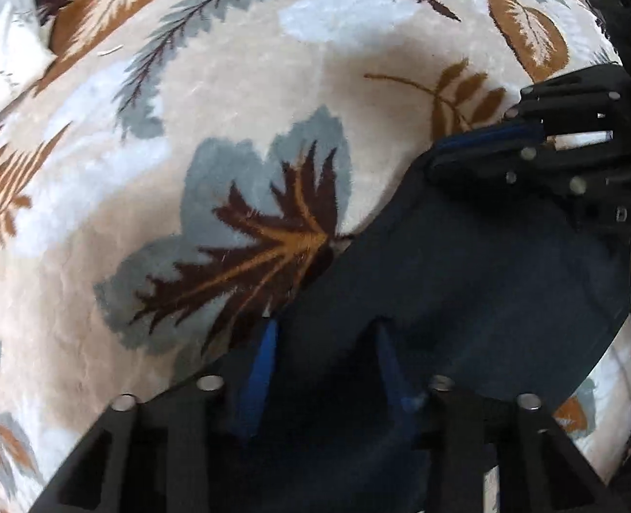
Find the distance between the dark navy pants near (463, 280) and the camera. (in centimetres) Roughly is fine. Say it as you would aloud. twelve centimetres
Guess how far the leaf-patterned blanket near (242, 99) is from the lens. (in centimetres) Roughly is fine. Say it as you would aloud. fourteen centimetres
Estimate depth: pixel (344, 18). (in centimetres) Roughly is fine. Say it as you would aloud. fifteen centimetres
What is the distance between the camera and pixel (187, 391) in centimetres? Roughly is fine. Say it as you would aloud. seven centimetres
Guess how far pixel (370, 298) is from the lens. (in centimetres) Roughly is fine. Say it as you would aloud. twelve centimetres
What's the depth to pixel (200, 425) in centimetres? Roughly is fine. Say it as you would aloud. six centimetres
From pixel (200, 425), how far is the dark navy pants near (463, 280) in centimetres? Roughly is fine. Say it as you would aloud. twelve centimetres
